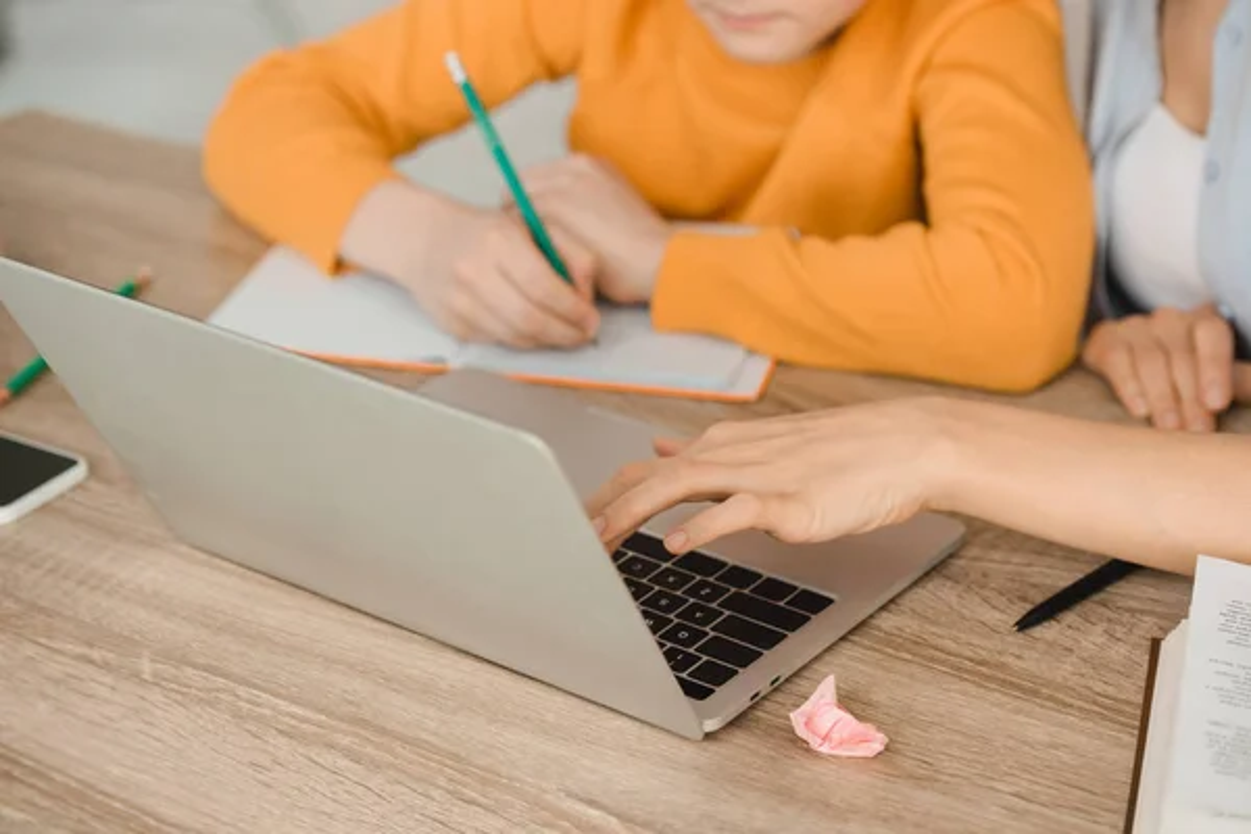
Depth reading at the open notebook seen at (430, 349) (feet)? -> 4.9 feet from the camera.
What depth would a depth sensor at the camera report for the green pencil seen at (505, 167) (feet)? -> Somewhere near 4.9 feet.
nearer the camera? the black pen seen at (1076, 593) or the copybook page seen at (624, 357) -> The black pen is closest.
